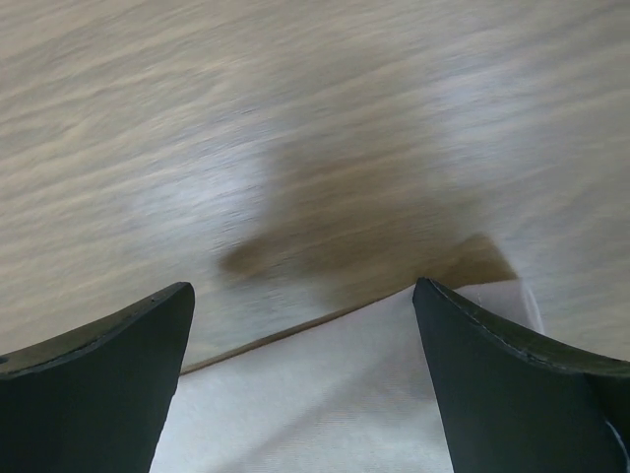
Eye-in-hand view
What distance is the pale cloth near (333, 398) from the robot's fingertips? approximately 58 mm
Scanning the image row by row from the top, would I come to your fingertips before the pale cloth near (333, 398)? yes
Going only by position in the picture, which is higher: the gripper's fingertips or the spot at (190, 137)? the spot at (190, 137)
